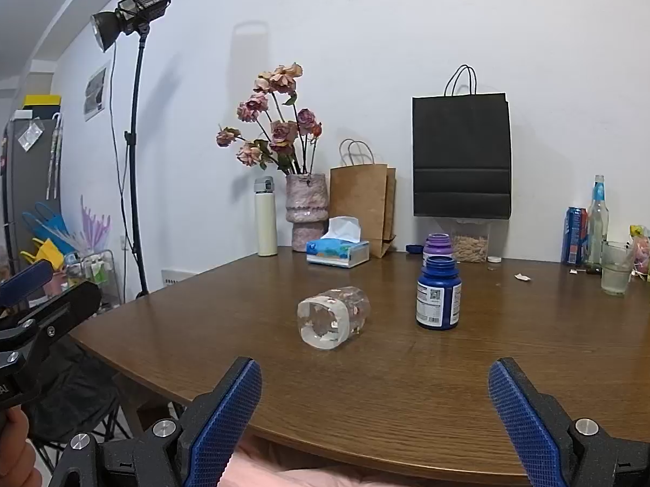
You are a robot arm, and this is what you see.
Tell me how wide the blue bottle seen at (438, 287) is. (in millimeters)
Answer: about 61 mm
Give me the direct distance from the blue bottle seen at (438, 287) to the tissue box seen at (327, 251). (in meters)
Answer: about 0.424 m
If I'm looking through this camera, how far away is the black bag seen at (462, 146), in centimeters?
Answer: about 76.6 cm
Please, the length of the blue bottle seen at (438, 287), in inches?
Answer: about 4.0 in
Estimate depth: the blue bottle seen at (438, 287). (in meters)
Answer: about 0.445 m
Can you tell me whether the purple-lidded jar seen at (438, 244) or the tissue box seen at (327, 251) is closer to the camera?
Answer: the purple-lidded jar
